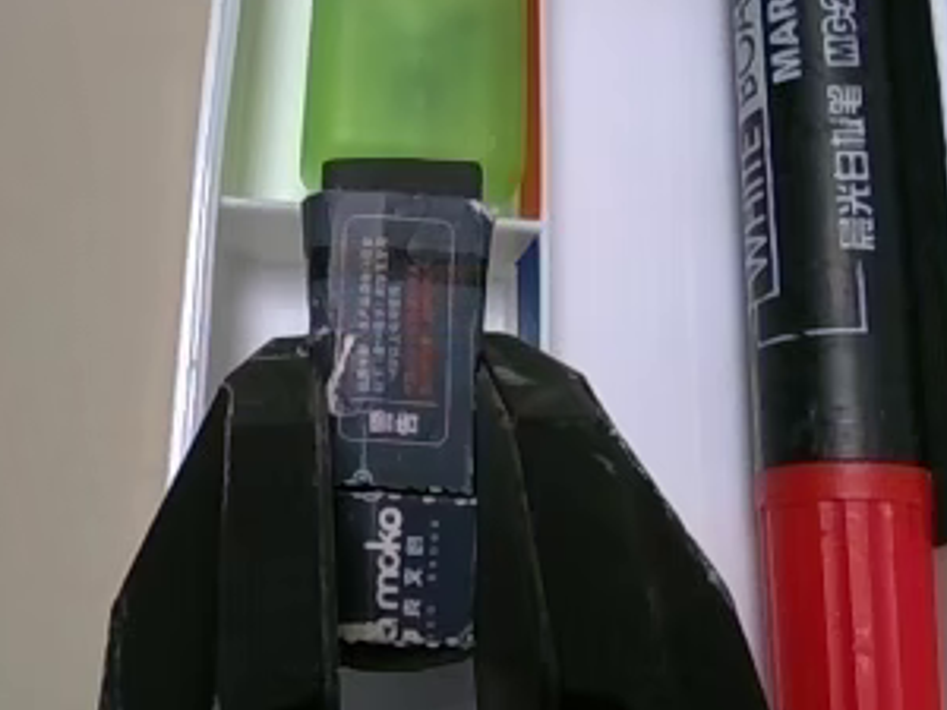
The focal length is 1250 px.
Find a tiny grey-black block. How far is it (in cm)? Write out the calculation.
Pixel: (399, 468)
Endpoints: (399, 162), (399, 657)
Size in pixels = 657 − 162 = 495 px
Physical size ≈ 4.2 cm
Depth = focal length × physical size ÷ size in pixels = 1250 × 4.2 ÷ 495 = 10.6 cm
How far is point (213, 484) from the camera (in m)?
0.096
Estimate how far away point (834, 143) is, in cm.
13.9
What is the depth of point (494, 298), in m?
0.142
